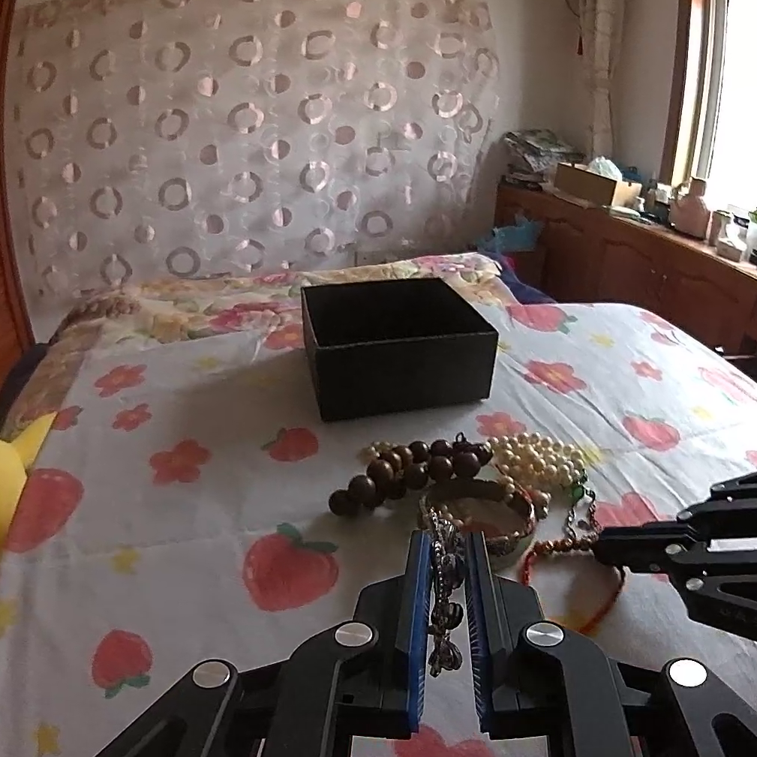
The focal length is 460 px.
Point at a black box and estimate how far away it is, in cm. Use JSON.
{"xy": [401, 346], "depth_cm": 29.2}
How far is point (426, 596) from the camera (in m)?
0.097
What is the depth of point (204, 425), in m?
0.298
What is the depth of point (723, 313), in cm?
127.7
